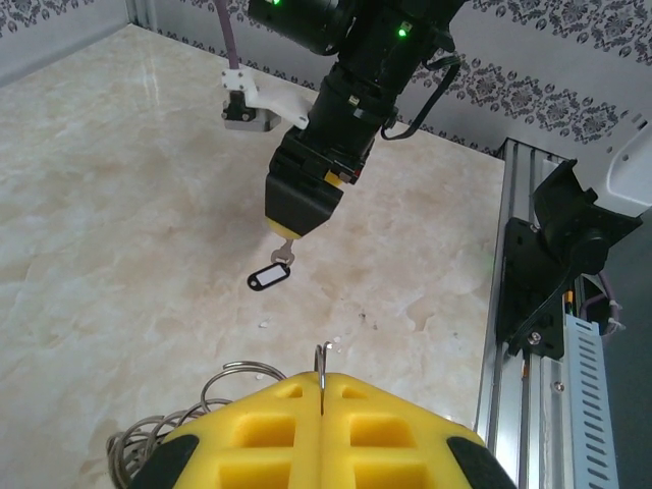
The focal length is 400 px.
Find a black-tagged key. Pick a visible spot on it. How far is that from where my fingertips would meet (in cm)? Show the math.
Where the fingertips would meet: pixel (322, 394), depth: about 9.4 cm
Black-tagged key: pixel (277, 272), depth: about 42.9 cm
Ahead = object depth - fingertip depth = 42.9 - 9.4 = 33.5 cm
Right of the fingertips: about -4.5 cm
Down from the fingertips: about -0.8 cm
Distance = sqrt(ahead^2 + right^2 + down^2) = sqrt(33.5^2 + (-4.5)^2 + (-0.8)^2) = 33.8 cm
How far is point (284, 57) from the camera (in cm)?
74.3
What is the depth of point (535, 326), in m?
0.43
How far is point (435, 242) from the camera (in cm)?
50.2
